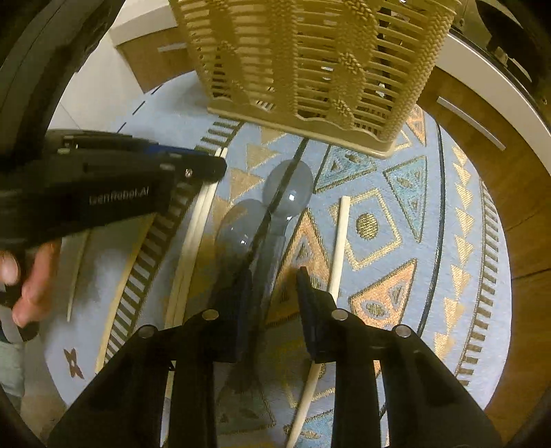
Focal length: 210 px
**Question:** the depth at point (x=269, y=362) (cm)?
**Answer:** 10.9

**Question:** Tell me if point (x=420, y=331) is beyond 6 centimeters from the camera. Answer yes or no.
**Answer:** yes

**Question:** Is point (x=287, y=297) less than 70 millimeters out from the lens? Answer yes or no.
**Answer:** no

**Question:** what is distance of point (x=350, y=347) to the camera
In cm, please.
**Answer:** 6.2

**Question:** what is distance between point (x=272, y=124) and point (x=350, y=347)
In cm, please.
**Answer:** 16.8

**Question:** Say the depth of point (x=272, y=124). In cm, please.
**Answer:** 16.6

